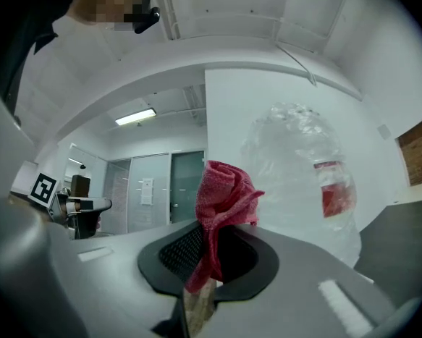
### Camera distance of the cloth seen at 224,195 (m)? A rough figure will do.
0.1 m

### Quick one: how much further out is point 138,147 than point 234,97 (m)? A rough figure will do.
2.0 m

### what depth is point 166,144 at
In m, please. A rough figure will do.
2.5 m

